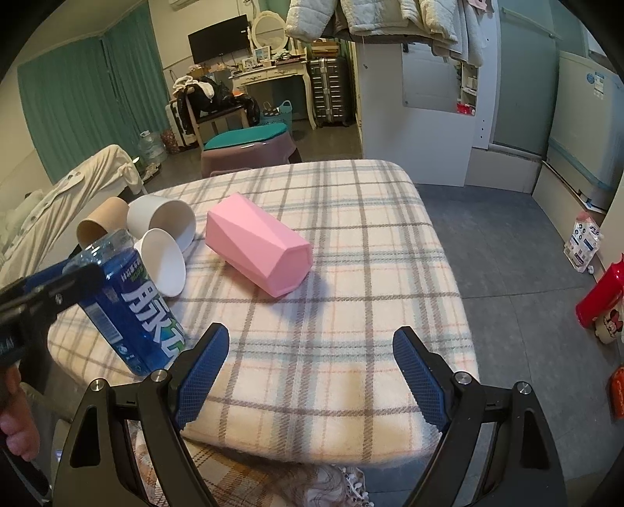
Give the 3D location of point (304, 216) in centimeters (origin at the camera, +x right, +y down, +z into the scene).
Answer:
(-0.9, -5.4, 28.3)

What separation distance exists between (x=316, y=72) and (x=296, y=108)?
486 millimetres

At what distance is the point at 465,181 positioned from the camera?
1.149 meters

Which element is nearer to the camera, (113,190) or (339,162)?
(339,162)

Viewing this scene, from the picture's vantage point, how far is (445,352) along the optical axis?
0.150 m

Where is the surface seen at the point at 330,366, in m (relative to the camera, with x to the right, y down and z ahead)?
(0.013, 0.075, 0.161)

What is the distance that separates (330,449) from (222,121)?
8.844 ft

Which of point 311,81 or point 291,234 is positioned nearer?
point 291,234

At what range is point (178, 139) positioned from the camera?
2.262 meters

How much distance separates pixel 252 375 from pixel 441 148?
130.5cm

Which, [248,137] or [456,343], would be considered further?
[248,137]

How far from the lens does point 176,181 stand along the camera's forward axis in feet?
5.715

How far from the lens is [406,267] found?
210 millimetres

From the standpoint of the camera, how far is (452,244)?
2.949 ft

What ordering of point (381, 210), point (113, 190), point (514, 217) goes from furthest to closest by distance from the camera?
point (113, 190), point (514, 217), point (381, 210)

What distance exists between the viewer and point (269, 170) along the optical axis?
0.383 meters

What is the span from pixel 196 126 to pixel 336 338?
192.0 cm

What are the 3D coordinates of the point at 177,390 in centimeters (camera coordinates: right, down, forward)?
(-4.4, 4.2, 6.2)

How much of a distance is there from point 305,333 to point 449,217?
110.0cm

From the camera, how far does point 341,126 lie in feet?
6.721

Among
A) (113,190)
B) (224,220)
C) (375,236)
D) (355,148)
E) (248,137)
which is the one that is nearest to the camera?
(224,220)

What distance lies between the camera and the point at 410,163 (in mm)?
1123

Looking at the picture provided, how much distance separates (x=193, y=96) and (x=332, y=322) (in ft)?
6.179
